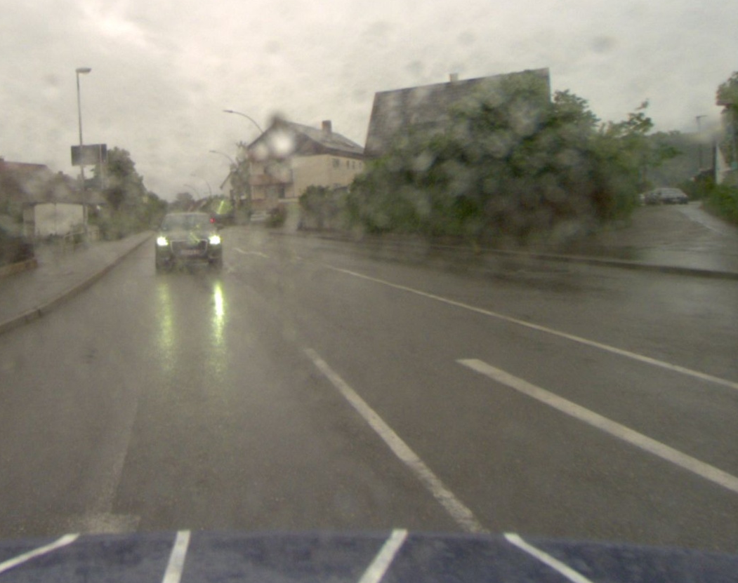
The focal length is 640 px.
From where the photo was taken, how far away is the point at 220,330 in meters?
8.58

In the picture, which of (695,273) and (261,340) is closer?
(261,340)

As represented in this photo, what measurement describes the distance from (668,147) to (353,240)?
2523 cm

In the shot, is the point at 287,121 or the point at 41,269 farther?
the point at 287,121

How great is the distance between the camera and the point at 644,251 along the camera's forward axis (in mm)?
18598

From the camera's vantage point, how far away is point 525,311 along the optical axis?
10636 mm

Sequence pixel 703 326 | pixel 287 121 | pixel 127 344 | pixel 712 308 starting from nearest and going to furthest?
pixel 127 344
pixel 703 326
pixel 712 308
pixel 287 121

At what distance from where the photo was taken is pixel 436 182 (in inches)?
1026

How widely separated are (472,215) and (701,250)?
7416mm

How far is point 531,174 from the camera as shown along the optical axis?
22.2 meters

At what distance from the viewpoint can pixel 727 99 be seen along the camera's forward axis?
25.9m

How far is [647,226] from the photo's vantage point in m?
24.3

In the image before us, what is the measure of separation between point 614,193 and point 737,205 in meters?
4.64

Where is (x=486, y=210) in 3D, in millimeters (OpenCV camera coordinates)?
(3621, -2847, 23822)

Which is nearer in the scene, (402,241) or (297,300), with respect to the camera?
(297,300)

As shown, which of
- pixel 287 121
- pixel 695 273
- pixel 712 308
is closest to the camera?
pixel 712 308

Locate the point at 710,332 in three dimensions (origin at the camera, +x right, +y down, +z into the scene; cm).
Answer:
(385, 41, 934)

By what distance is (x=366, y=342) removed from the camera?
26.6ft

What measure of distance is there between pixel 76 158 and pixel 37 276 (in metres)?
13.2

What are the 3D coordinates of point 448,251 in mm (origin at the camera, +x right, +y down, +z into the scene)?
(2127, -1312, 21419)

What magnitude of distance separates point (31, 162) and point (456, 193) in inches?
2434

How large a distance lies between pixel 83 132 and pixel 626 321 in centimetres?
2280

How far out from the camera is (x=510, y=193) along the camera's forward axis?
23231 mm
